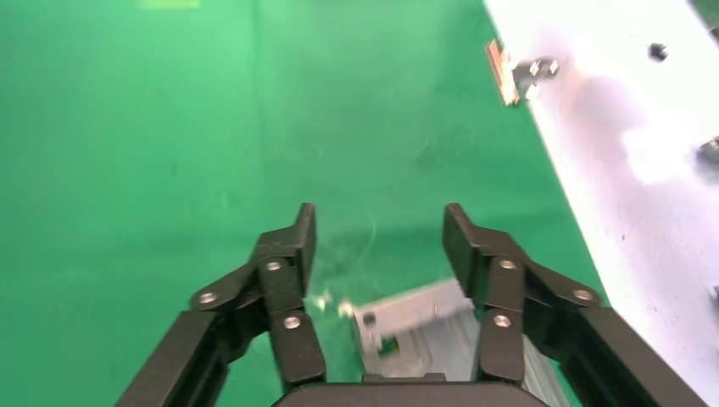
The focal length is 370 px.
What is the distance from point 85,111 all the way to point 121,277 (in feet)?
0.44

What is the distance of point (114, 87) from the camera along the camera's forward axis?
28.2 cm

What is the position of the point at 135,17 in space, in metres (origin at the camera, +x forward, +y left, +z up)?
(0.314, 0.194, 0.163)

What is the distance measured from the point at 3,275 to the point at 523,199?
0.36 m

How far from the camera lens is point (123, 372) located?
0.21 meters

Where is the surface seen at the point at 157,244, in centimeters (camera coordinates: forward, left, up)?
(24.1, 13.4, -2.4)

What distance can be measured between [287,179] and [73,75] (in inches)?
7.30

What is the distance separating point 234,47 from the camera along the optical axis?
322 mm

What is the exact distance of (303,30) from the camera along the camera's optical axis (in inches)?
13.59

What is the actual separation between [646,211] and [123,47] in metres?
0.46

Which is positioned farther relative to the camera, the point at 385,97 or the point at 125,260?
the point at 385,97

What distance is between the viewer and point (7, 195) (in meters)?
0.24

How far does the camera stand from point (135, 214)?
246 mm

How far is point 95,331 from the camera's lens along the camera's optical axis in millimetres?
215

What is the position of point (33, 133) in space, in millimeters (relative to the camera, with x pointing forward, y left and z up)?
(258, 231, 52)

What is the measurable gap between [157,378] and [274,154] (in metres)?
0.22

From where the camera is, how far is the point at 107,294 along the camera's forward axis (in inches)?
8.81

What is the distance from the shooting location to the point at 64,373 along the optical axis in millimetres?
205

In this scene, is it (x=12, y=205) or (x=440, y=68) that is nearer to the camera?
(x=12, y=205)

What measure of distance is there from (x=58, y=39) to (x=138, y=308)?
23.4 cm

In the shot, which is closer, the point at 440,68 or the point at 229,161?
the point at 229,161
